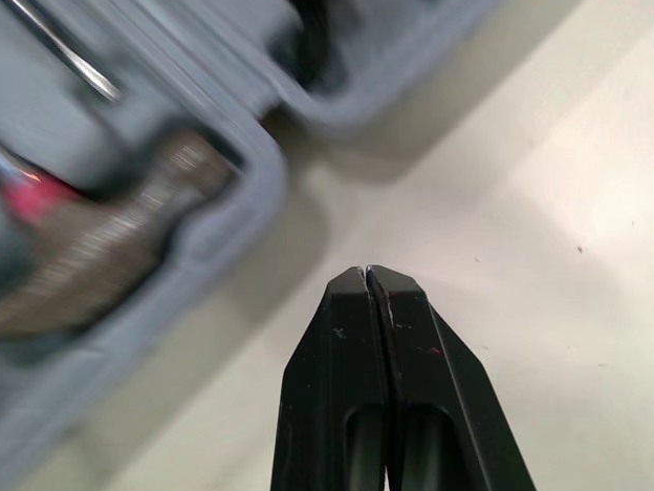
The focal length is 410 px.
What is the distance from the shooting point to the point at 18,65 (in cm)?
9.5

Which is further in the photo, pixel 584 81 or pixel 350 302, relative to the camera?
pixel 584 81

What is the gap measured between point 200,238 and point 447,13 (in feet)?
0.255

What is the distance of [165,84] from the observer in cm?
9.4

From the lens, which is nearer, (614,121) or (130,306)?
(130,306)

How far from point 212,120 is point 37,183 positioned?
0.139 feet

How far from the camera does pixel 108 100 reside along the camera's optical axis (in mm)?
97

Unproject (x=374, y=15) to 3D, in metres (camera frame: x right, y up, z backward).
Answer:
(0.012, 0.057, -0.101)

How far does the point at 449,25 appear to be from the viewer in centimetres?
9.6

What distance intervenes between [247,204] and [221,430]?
0.054m

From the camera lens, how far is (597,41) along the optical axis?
0.367 feet

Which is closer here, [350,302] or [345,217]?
[350,302]

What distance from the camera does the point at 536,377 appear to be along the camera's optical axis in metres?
0.102

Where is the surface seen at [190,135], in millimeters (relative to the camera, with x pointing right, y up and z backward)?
(-31, 25, -94)

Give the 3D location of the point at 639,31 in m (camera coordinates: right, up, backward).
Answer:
(0.087, 0.060, -0.113)

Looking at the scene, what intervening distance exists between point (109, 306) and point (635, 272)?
12.9cm

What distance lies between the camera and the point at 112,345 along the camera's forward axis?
0.085 meters

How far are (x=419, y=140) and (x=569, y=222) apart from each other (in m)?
0.045

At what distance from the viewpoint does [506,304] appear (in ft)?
0.342

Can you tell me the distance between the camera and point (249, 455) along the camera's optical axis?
9.6 centimetres

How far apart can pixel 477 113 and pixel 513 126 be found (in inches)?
0.41
